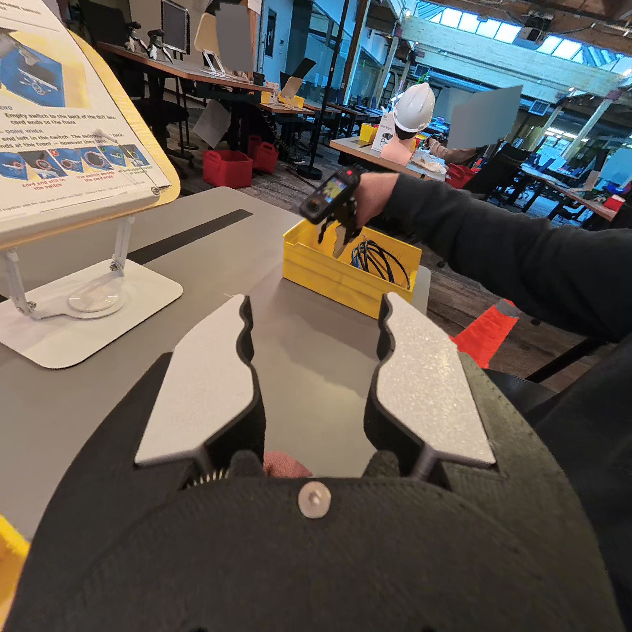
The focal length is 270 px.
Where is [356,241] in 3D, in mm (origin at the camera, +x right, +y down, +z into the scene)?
(105, -194, 689)

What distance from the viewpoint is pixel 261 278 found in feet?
1.92

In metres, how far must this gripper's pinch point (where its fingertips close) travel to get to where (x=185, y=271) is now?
0.49

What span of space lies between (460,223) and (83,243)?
0.71 m

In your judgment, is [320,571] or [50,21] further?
[50,21]

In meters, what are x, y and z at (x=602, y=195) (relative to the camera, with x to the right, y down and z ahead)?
(3.649, -1.536, 3.377)

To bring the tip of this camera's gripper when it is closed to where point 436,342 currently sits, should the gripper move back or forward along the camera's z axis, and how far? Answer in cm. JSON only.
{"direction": "back", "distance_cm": 5.0}

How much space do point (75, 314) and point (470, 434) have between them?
1.700ft

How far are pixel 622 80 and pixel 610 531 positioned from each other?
805.7 centimetres

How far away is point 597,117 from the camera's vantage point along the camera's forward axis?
16.203 feet

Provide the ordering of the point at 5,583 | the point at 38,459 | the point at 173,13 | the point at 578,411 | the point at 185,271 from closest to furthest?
1. the point at 5,583
2. the point at 38,459
3. the point at 578,411
4. the point at 185,271
5. the point at 173,13

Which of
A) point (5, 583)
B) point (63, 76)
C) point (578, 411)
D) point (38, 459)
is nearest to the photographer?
point (5, 583)

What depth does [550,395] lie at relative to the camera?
0.42m

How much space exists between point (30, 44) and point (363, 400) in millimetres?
618

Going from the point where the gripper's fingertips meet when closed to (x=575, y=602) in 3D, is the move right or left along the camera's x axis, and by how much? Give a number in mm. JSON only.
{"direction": "right", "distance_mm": 40}

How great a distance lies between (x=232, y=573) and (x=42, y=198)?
411mm

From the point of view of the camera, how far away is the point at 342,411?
0.39 metres

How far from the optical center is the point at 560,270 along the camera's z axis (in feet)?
1.27

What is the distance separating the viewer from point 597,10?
13.790 feet

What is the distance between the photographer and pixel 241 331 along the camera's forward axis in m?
0.10

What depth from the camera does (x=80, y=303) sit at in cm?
40.9

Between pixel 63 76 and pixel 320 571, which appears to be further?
pixel 63 76

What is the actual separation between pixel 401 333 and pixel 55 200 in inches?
15.75

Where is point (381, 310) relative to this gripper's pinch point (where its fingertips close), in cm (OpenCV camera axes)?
(3.0, 0.8, -2.1)

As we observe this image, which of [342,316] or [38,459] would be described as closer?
[38,459]

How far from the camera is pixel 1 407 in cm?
29.6

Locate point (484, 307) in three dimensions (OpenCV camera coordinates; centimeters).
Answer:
(140.6, -6.7, 221.9)
